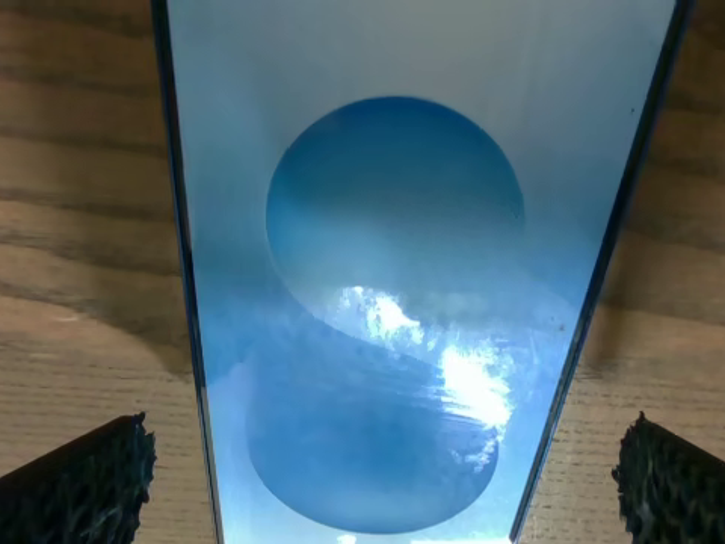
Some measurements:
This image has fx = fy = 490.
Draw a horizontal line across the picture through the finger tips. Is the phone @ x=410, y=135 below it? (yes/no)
no
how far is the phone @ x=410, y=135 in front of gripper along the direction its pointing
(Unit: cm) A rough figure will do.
~1 centimeter
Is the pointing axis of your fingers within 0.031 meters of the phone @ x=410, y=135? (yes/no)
no
